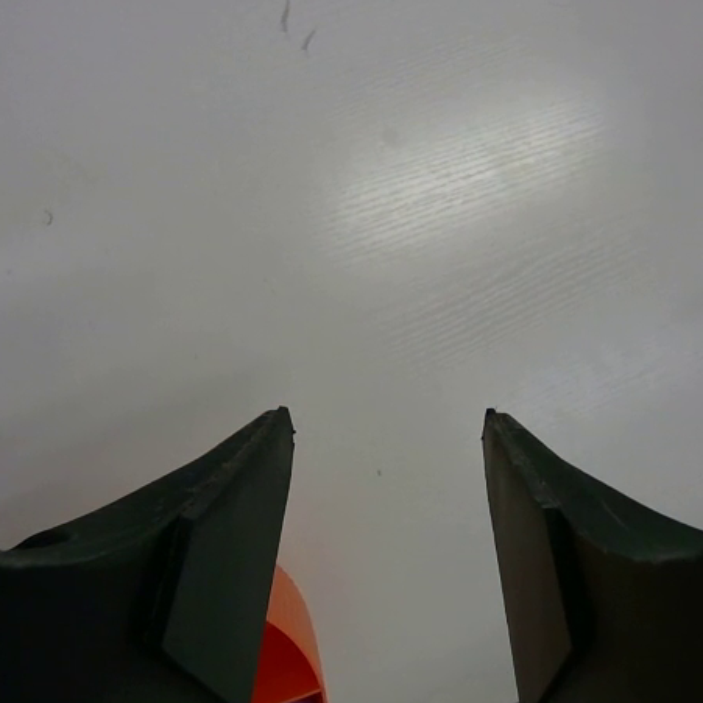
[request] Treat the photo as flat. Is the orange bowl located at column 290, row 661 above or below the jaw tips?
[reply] below
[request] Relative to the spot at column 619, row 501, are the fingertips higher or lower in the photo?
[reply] higher
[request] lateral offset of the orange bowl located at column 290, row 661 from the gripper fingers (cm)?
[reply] 5.7 left
